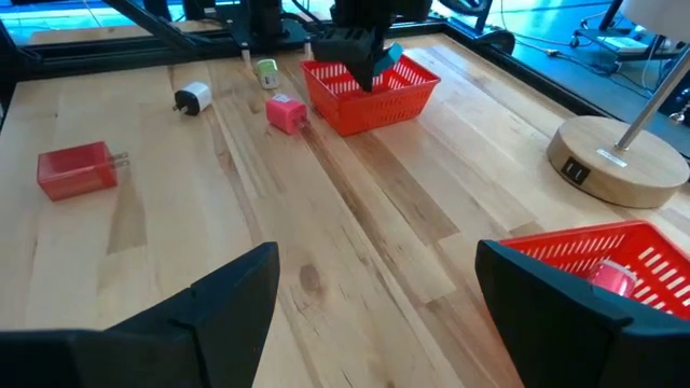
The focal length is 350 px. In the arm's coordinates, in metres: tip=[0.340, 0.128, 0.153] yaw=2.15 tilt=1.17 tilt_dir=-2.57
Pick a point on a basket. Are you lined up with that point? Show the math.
Basket: at (358, 111)
Going straight down, the gripper lands: below the picture
Error right in the picture ≈ -0.002 m
Error up in the picture ≈ 0.306 m
Picture right, in the arm's axes = (cos(yaw), sin(yaw)) = (cos(2.15), sin(2.15)) = (-0.547, 0.837)
Picture up, in the arm's axes = (-sin(yaw), cos(yaw)) = (-0.837, -0.547)
Move = error right × picture right + error up × picture up = -0.002 × (-0.547, 0.837) + 0.306 × (-0.837, -0.547) = (-0.255, -0.169) m
New position = tip + move = (0.340, 0.128) + (-0.255, -0.169) = (0.085, -0.041) m
Length of the move = √((-0.255)² + (-0.169)²) = 0.306 m
Lined up (within 0.02 m)? 0.306 ≥ 0.02, so no
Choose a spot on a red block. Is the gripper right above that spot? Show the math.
Red block: at (76, 172)
Going straight down, the gripper lands: below the picture
Error right in the picture ≈ -0.267 m
Error up in the picture ≈ 0.178 m
Picture right, in the arm's axes = (cos(yaw), sin(yaw)) = (cos(2.15), sin(2.15)) = (-0.547, 0.837)
Picture up, in the arm's axes = (-sin(yaw), cos(yaw)) = (-0.837, -0.547)
Move = error right × picture right + error up × picture up = -0.267 × (-0.547, 0.837) + 0.178 × (-0.837, -0.547) = (-0.003, -0.321) m
New position = tip + move = (0.340, 0.128) + (-0.003, -0.321) = (0.337, -0.193) m
Length of the move = √((-0.003)² + (-0.321)²) = 0.321 m
Lined up (within 0.02 m)? 0.321 ≥ 0.02, so no
